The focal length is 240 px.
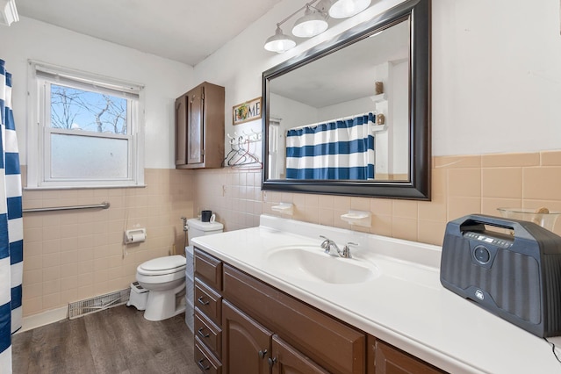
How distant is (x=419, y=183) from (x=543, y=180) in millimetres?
369

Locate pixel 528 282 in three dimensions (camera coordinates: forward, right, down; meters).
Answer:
(0.58, 0.60, 0.23)

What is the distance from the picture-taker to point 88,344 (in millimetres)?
1783

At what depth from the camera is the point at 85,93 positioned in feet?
7.50

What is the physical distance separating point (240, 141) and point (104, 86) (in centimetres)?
151

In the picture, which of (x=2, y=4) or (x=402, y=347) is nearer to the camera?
(x=402, y=347)

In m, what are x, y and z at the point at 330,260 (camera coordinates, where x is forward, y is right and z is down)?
(1.20, 0.25, 0.37)

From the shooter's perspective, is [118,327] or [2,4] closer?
[2,4]

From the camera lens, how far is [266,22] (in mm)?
1857

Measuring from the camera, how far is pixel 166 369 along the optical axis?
1559 mm

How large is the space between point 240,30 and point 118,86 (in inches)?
52.9

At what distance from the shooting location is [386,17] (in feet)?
3.75

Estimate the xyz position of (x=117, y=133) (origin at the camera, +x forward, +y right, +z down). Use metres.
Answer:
(2.43, -1.64, -0.53)

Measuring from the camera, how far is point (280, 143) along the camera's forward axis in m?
1.73

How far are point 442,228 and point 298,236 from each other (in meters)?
0.79

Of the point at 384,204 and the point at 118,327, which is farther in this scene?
the point at 118,327

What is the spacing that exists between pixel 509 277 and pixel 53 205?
2.93m

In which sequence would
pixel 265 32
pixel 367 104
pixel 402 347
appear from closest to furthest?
pixel 402 347, pixel 367 104, pixel 265 32

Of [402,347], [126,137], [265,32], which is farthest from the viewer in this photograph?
[126,137]

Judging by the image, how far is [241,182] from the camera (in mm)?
2095

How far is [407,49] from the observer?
43.1 inches

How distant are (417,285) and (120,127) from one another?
2824mm

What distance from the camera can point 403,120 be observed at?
1118 millimetres
